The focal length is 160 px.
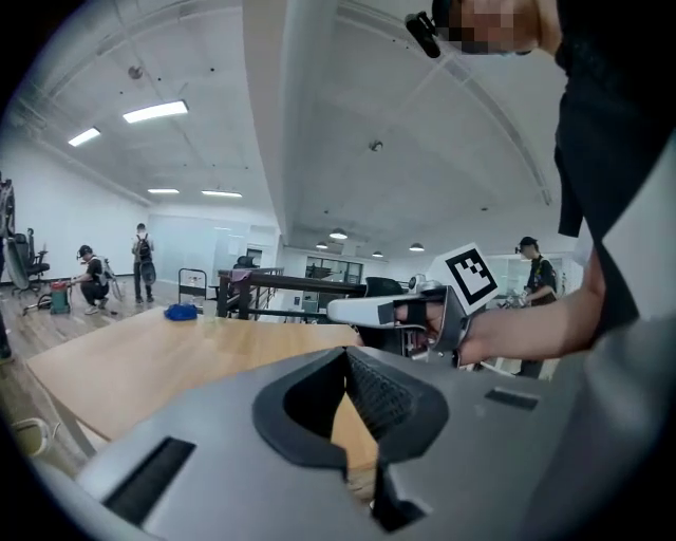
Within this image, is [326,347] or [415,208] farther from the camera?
[415,208]

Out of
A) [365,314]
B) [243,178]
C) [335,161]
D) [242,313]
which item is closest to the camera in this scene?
[365,314]

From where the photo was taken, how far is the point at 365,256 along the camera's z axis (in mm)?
7174

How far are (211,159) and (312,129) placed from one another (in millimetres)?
3132

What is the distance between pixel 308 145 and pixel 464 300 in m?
3.668

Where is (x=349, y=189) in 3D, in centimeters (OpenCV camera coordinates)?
(24.5, -221.7, 419.0)

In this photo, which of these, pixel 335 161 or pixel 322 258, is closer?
pixel 335 161

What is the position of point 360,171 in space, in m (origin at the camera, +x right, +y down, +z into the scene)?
(0.480, -2.293, 3.409)

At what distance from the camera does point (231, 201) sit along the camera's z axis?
15.806ft

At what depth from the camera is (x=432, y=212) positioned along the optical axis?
464.5 centimetres

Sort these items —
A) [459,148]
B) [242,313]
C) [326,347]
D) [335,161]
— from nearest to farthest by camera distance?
[326,347], [242,313], [459,148], [335,161]

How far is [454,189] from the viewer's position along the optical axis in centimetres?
330.8

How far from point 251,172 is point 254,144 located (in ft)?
4.055

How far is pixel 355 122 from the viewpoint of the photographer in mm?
2090

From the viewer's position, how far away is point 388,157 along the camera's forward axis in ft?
9.407

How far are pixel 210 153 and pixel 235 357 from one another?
16.686 feet

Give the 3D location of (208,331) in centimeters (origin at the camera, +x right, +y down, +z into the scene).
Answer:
(-60.7, 28.9, 58.4)

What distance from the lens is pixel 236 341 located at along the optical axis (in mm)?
569

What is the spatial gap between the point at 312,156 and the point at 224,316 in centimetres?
348.7

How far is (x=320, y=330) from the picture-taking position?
88.2 centimetres

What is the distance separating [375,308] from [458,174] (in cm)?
429.4

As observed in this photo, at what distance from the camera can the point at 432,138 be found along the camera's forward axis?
213.0cm

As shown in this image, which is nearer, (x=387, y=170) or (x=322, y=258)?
(x=387, y=170)
